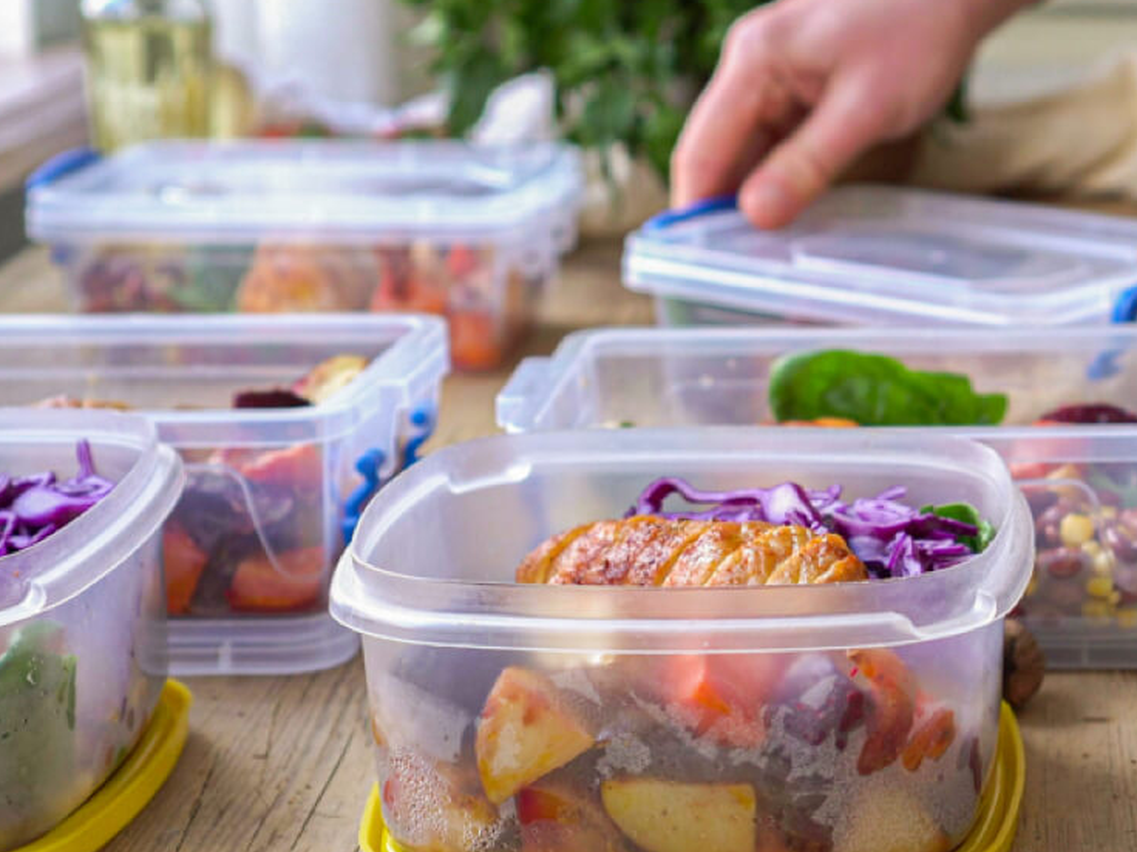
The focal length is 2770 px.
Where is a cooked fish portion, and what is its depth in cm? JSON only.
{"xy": [691, 556], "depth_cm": 67.3}
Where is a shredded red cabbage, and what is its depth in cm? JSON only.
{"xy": [830, 514], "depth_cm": 71.6}
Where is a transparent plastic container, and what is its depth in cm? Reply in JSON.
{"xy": [1062, 468], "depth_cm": 79.7}
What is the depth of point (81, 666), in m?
0.687
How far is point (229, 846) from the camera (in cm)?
70.2
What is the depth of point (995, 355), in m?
0.923
